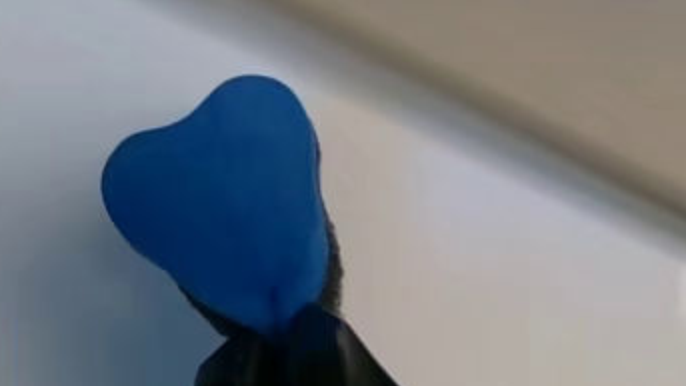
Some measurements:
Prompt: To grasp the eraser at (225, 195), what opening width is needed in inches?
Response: About 1.2 inches across.

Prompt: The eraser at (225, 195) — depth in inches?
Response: Looks like 5.0 inches.

